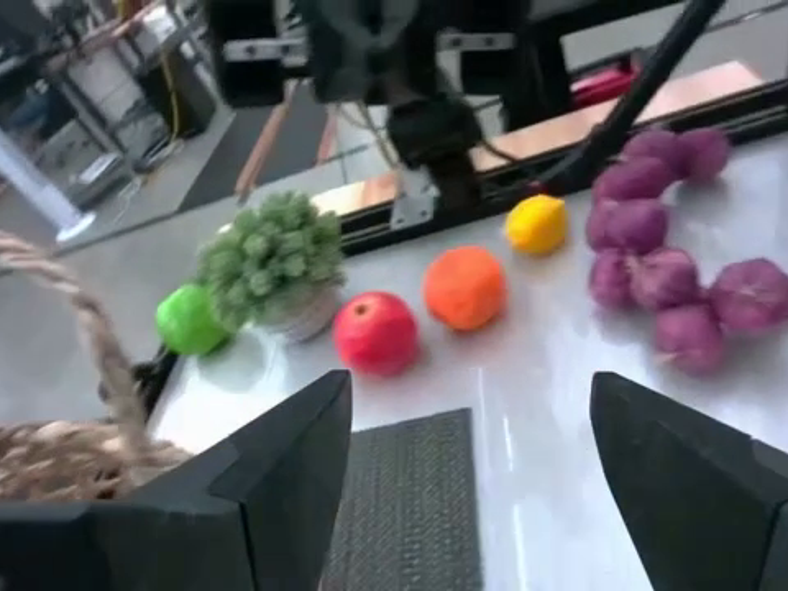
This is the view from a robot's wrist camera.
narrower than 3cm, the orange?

no

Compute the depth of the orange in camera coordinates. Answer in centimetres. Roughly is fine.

46cm

